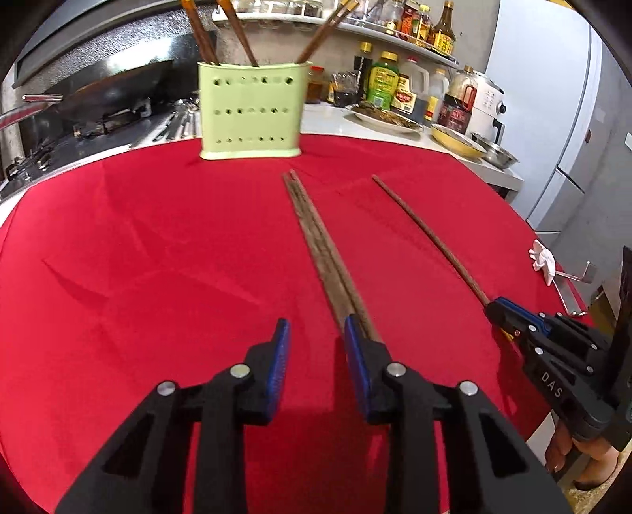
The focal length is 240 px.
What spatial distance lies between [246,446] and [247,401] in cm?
6.2

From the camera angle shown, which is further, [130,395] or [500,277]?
[500,277]

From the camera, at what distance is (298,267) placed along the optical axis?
179 mm

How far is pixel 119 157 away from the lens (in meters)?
0.279

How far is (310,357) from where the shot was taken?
13.4cm

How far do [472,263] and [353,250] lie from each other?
132 mm

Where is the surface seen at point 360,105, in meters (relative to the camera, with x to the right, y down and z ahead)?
(0.125, -0.443, 0.559)

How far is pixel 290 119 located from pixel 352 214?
158 millimetres

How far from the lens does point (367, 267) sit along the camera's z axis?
7.46 inches

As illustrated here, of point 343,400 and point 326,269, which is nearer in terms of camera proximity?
point 343,400

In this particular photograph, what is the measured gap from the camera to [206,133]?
260 mm

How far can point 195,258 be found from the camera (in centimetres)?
17.0

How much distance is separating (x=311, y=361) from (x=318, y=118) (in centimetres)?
55.3

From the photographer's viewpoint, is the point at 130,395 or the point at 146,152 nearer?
the point at 130,395

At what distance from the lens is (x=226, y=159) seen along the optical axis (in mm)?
287

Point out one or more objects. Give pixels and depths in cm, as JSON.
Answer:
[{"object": "red cloth", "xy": [158, 237], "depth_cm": 17.8}]

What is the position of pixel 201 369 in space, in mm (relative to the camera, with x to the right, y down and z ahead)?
(-64, 58, 118)

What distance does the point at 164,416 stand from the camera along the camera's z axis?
4.9 cm
